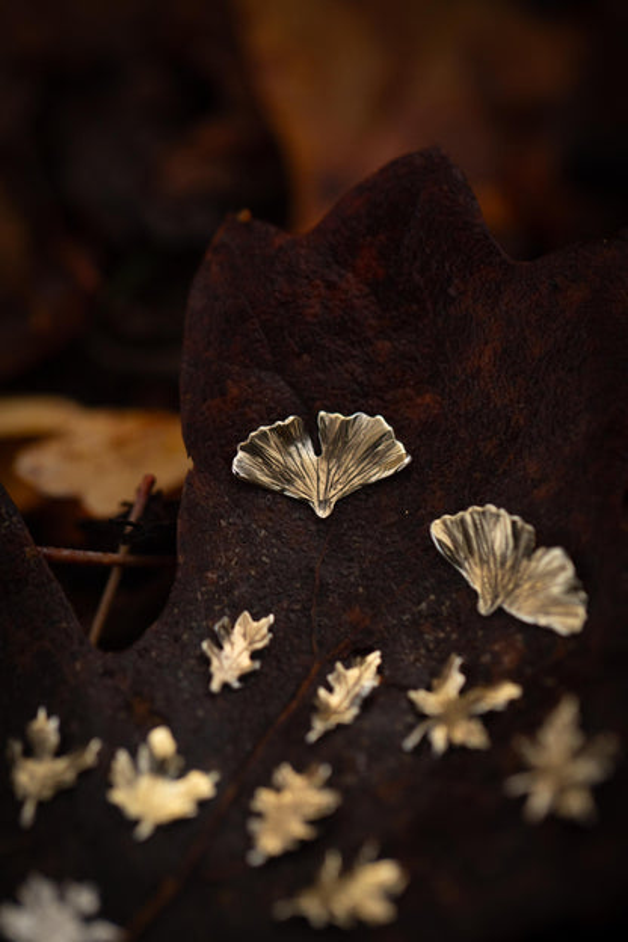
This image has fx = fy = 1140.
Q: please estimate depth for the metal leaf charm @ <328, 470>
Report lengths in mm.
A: 93 mm
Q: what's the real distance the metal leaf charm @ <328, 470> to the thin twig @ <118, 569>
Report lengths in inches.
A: 0.9 in
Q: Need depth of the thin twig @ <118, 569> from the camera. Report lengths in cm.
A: 10.1 cm
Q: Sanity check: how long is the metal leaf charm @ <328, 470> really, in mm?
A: 14 mm
